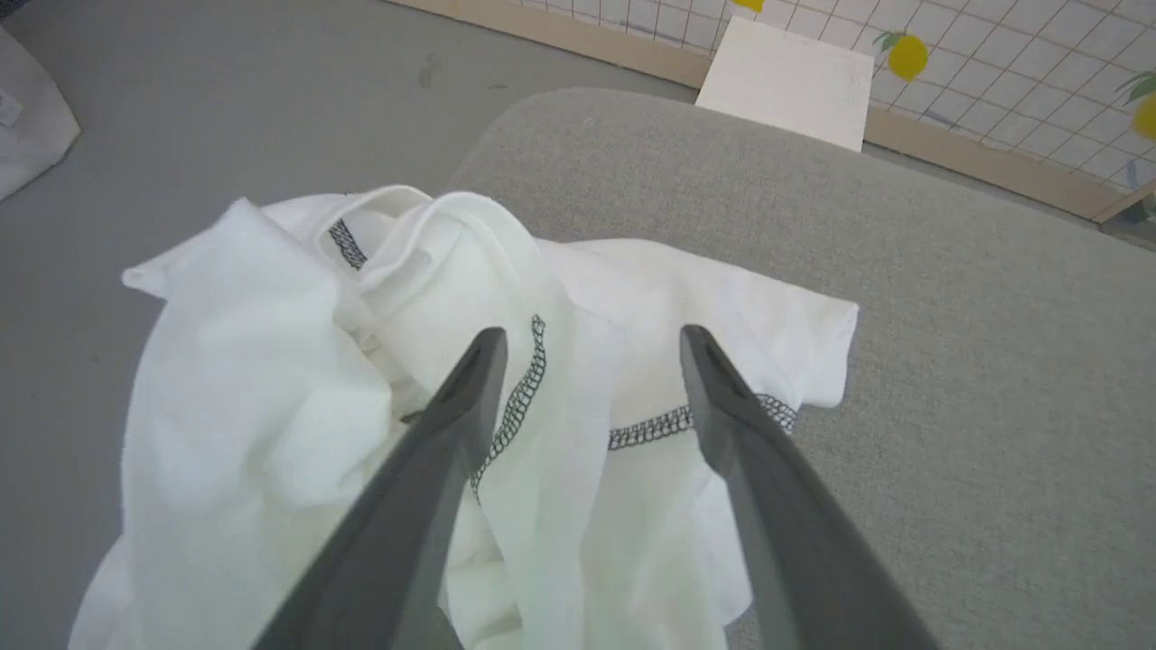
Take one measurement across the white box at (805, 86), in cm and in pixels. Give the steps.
True size: about 23.1 cm
Opposite edges: (714, 60), (867, 104)
Size in the image = sqrt((867 - 714)^2 + (104 - 60)^2) = 159 px
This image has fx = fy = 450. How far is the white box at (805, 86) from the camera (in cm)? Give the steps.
Depth = focal length * true size / size in the image = 450 * 23.1 / 159 = 65.4 cm
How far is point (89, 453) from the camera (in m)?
0.612
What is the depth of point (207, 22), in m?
1.031
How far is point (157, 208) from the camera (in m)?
0.790
